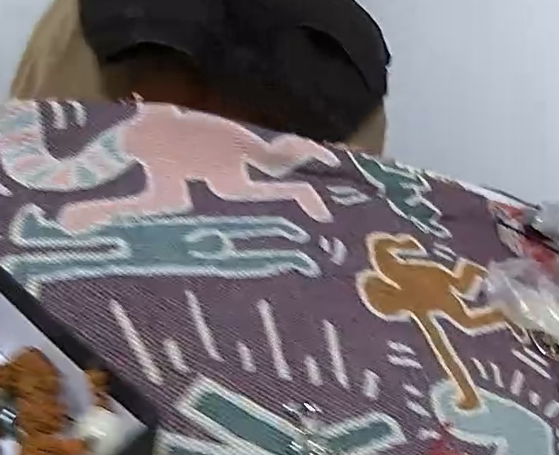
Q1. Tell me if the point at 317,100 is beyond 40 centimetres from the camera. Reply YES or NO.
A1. YES

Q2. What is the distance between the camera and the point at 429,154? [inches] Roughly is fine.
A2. 52

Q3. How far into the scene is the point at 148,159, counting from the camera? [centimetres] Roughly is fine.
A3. 43

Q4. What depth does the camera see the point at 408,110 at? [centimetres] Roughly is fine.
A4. 141

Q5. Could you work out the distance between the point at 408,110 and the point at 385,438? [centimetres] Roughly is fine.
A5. 125

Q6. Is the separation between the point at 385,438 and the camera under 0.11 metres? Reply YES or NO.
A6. NO

